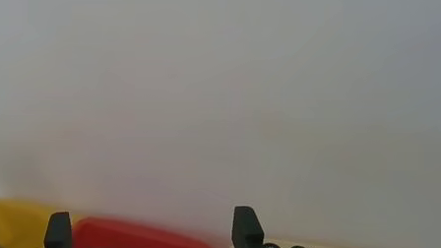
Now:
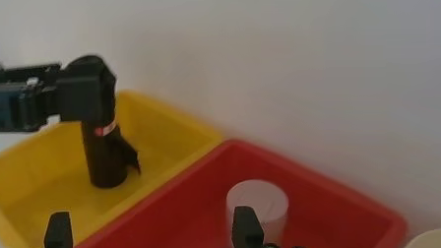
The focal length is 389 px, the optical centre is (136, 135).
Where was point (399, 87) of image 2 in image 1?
[172, 146]
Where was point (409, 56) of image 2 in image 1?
[166, 123]
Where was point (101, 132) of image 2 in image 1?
out of view
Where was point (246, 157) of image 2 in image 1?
[97, 232]
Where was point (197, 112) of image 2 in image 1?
[57, 203]
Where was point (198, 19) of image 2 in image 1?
[27, 127]
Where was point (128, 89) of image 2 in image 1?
[0, 197]
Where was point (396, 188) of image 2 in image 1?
[208, 223]
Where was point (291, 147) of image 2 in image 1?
[131, 212]
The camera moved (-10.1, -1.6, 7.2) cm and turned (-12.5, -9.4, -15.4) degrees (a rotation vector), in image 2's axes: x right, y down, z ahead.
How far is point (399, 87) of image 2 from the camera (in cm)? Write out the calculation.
In image 1: (172, 146)
Lens distortion: small
Without the rotation = (172, 146) rotated by (12.5, 9.4, 15.4) degrees = (246, 79)
Parallax in x = 246 - 399 = -153 px
Pixels from centre = 246 - 136 = 110 px
Depth = (focal length · move right - pixels from centre · move ahead) / parallax = (389 · (-10.1) - 110 · 7.2) / (-153) = (-3928.9 - 792) / (-153) = -4720.9 / (-153) = 30.9 cm
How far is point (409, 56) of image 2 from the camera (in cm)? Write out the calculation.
In image 1: (166, 123)
Lens distortion: small
Without the rotation = (166, 123) rotated by (12.5, 9.4, 15.4) degrees = (247, 53)
Parallax in x = 247 - 409 = -162 px
Pixels from centre = 247 - 136 = 111 px
Depth = (focal length · move right - pixels from centre · move ahead) / parallax = (389 · (-10.1) - 111 · 7.2) / (-162) = (-3928.9 - 799.2) / (-162) = -4728.1 / (-162) = 29.2 cm
